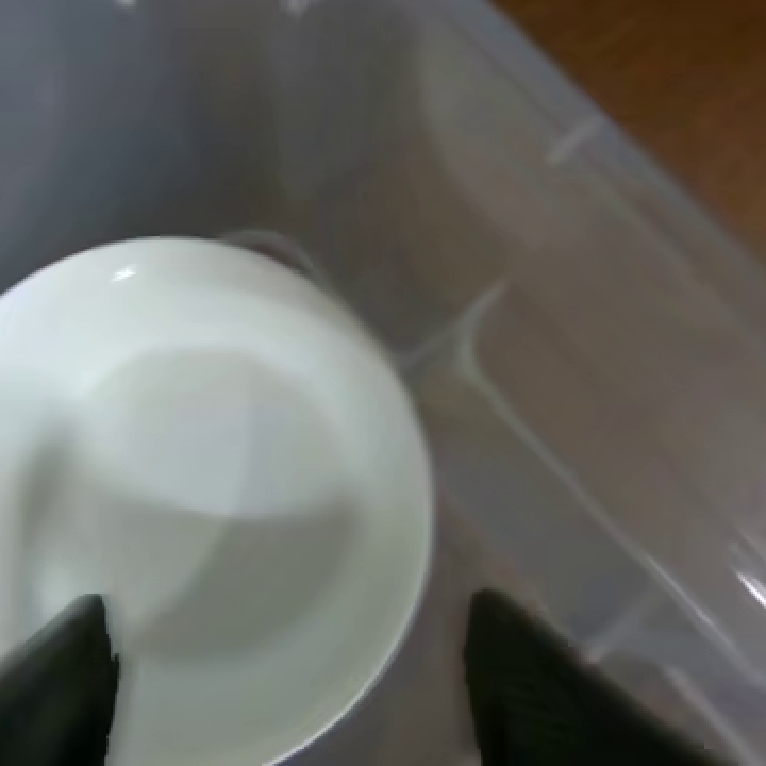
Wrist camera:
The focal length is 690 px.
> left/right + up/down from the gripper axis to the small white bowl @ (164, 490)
Left 0.038 meters, down 0.042 meters.
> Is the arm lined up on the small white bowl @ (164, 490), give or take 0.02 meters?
No
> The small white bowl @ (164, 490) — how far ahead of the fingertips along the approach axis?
Approximately 0.094 meters.
